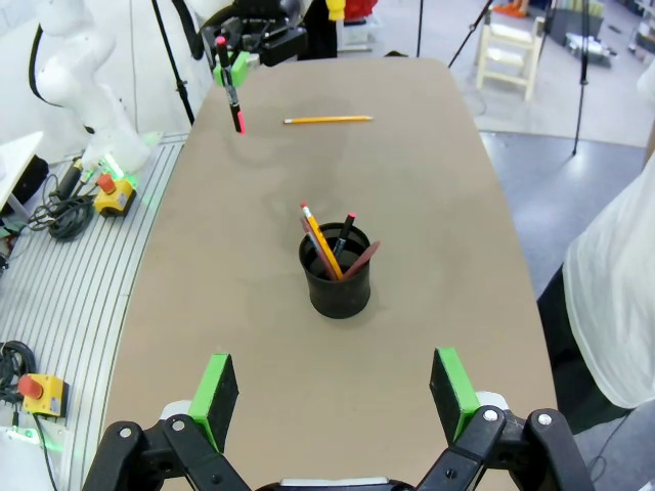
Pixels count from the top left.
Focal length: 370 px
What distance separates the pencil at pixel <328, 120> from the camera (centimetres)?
roughly 71.8 cm
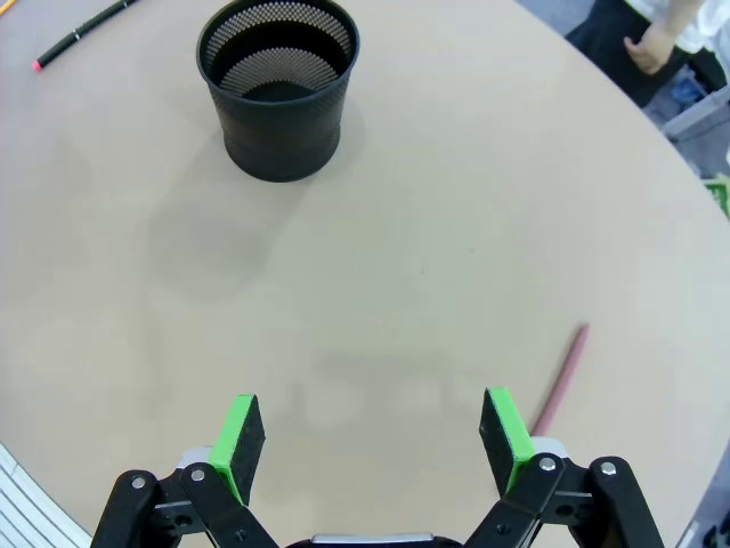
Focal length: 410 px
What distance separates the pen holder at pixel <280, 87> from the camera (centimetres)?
roughly 27.2 cm
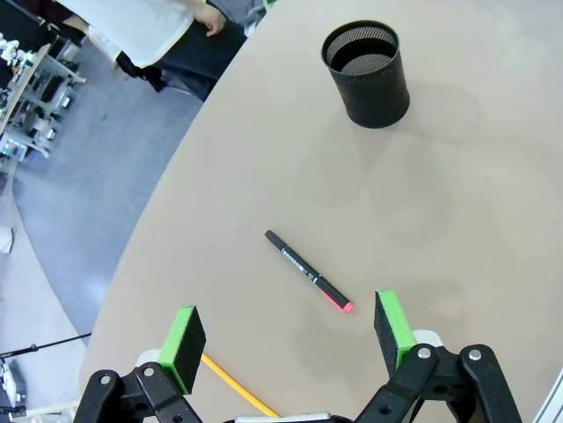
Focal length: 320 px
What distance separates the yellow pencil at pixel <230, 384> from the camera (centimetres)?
roughly 34.4 cm
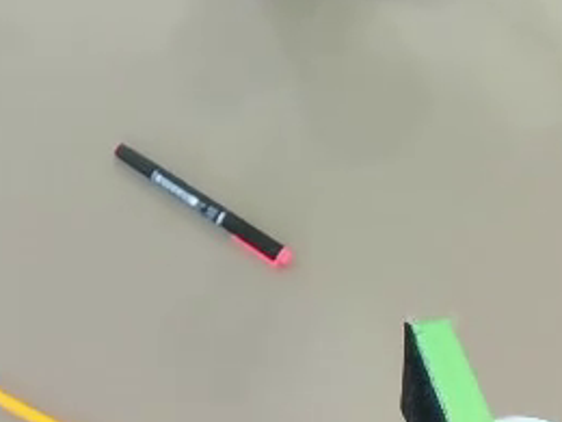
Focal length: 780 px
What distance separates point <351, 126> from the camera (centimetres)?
roughly 51.6 cm
